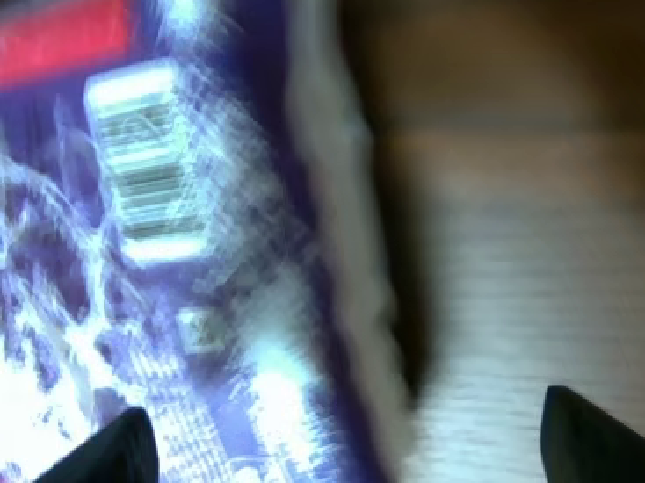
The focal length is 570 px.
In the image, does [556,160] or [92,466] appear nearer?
[92,466]

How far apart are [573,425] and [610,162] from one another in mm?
70

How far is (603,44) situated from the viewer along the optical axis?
116mm

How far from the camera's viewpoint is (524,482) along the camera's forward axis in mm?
156

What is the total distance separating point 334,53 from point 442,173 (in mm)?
38

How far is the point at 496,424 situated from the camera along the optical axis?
153mm

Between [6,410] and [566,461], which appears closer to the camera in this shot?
[566,461]

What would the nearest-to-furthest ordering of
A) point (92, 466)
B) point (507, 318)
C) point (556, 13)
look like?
point (92, 466) → point (556, 13) → point (507, 318)

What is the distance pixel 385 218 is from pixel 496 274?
1.21 inches

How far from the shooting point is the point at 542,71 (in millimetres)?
122

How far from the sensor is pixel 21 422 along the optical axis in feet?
0.47

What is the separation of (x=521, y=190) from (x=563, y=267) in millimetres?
21

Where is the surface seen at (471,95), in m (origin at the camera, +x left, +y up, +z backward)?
(-0.034, 0.033, -0.129)

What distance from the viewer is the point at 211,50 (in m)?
0.10

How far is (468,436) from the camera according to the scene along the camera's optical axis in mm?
157

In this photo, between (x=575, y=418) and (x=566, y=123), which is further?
(x=566, y=123)

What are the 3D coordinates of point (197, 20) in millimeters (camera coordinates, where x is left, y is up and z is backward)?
(22, 39, -101)

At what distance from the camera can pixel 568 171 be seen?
0.416ft

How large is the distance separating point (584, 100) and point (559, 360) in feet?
0.21

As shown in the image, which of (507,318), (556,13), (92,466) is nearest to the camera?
(92,466)

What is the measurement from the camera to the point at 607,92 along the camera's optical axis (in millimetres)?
119

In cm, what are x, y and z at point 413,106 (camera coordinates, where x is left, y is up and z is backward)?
(-2.2, 3.2, -13.4)
